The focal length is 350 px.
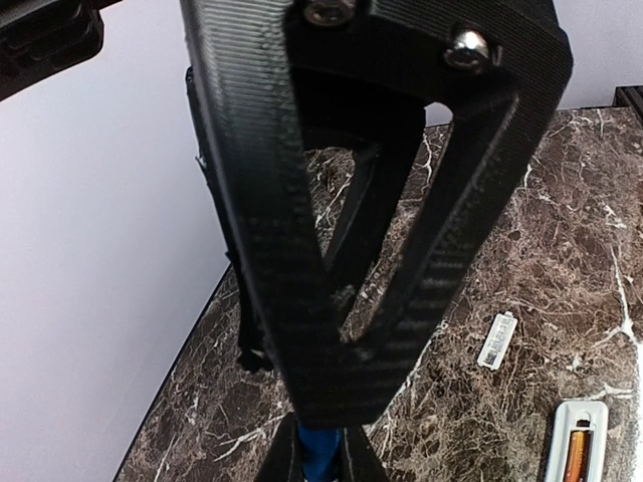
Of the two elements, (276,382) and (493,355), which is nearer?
(493,355)

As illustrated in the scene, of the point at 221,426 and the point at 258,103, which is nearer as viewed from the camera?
the point at 258,103

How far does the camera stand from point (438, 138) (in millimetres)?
581

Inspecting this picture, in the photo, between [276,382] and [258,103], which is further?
[276,382]

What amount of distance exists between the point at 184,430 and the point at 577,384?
0.47 meters

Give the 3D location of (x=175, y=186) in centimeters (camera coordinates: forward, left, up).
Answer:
(56.4, 24.0, 9.8)

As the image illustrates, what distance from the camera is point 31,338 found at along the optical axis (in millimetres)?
351

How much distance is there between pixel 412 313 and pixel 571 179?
18.77 inches

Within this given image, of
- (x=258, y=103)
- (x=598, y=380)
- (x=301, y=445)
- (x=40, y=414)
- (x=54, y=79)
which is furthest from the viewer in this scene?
(x=54, y=79)

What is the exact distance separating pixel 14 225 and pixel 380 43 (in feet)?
1.67

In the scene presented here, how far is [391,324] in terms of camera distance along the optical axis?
0.05 metres

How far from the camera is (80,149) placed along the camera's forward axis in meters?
0.42

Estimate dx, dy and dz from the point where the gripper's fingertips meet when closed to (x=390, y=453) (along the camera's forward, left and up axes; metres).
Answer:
(0.186, -0.070, -0.145)

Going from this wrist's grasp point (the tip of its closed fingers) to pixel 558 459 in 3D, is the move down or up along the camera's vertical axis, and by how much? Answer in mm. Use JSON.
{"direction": "down", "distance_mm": 118}

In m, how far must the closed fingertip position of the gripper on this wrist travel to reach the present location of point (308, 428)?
0.04

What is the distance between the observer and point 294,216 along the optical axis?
0.140 ft

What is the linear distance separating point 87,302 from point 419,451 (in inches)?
18.50

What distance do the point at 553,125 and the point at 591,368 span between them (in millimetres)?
412

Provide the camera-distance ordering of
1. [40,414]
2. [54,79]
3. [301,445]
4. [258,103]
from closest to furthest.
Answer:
[258,103], [301,445], [40,414], [54,79]

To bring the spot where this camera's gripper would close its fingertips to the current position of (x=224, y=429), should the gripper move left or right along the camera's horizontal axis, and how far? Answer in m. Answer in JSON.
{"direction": "left", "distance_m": 0.114}

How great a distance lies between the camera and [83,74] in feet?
1.36

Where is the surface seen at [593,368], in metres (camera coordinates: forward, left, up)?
(0.229, -0.257, -0.115)

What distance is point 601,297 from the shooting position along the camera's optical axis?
0.865ft

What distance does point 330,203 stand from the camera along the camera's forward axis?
23.66 inches

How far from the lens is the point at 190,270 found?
0.58m

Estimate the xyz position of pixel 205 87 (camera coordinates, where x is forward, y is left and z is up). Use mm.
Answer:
(36, 13, 18)

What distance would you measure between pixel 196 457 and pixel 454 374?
12.96 inches
